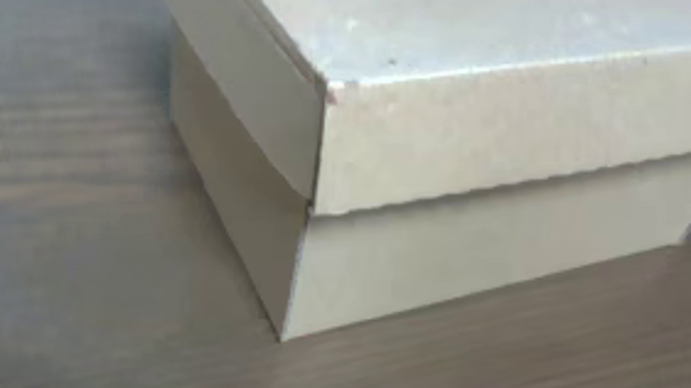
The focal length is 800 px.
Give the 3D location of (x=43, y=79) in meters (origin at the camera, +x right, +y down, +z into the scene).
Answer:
(-0.137, -0.051, 0.365)

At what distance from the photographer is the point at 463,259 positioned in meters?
0.286

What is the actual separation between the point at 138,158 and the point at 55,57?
8.2cm

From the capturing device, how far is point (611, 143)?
0.262 metres

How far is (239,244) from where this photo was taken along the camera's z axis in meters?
0.300

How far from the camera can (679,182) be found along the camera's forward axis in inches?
12.34

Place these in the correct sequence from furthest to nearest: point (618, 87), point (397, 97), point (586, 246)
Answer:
1. point (586, 246)
2. point (618, 87)
3. point (397, 97)

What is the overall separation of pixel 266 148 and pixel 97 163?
11.8 cm

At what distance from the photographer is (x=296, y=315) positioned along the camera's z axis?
10.57 inches

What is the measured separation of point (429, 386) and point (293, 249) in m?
0.071

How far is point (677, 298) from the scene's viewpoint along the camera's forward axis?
13.00 inches

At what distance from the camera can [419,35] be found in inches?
9.14

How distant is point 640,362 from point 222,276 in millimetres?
160

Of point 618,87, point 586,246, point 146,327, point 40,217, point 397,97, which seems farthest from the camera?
point 586,246

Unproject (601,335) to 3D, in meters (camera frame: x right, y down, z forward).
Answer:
(0.098, 0.055, 0.306)

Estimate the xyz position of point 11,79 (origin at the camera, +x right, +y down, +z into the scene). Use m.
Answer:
(-0.150, -0.051, 0.361)

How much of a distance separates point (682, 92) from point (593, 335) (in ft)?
0.317

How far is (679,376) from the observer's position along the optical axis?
297 millimetres

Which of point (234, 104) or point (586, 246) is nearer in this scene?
point (234, 104)

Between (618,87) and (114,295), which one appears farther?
(114,295)

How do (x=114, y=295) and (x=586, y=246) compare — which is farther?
(x=586, y=246)

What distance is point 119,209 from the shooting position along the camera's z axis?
31.1cm

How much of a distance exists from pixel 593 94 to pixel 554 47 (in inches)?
0.77
